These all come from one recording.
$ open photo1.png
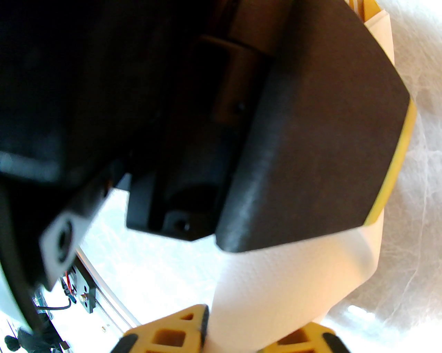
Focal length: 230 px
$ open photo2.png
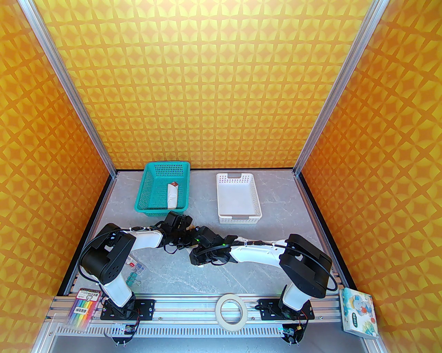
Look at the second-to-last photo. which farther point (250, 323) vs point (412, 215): point (412, 215)
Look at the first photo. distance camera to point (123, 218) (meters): 0.182
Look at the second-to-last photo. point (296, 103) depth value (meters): 0.035
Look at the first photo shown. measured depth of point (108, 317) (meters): 0.226
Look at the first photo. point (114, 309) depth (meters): 0.215
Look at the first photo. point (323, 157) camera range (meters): 0.040
